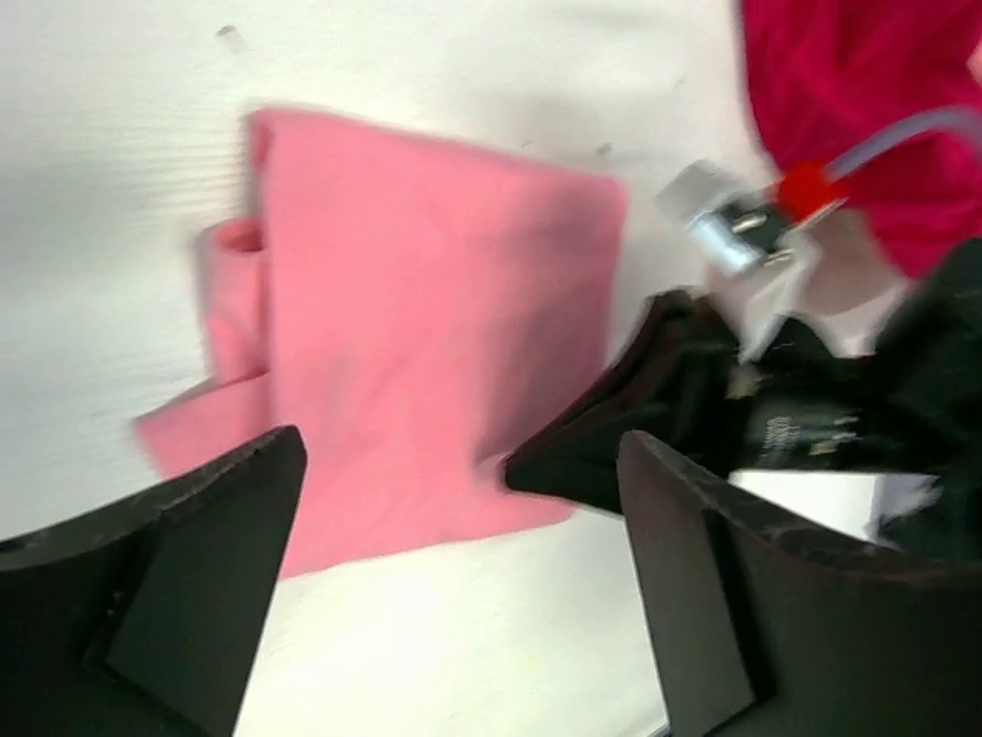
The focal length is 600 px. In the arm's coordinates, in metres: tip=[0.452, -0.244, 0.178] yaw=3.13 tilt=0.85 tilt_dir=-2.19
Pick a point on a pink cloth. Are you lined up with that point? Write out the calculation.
Pink cloth: pixel (407, 307)
Going straight down, the gripper lands at: (302, 355)
Gap right in the image ≈ 0.051 m
Gap up in the image ≈ 0.017 m
Image right, in the arm's axes = (cos(yaw), sin(yaw)) = (cos(3.13), sin(3.13)) = (-1.000, 0.012)
Image up, in the arm's axes = (-sin(yaw), cos(yaw)) = (-0.012, -1.000)
Move = gap right · image right + gap up · image up = 0.051 · (-1.000, 0.012) + 0.017 · (-0.012, -1.000) = (-0.051, -0.016) m
Target = tip + move = (0.452, -0.244) + (-0.051, -0.016) = (0.401, -0.260) m
Length of the move = √((-0.051)² + (-0.016)²) = 0.053 m
Lined up (within 0.02 m)? 0.053 ≥ 0.02, so no
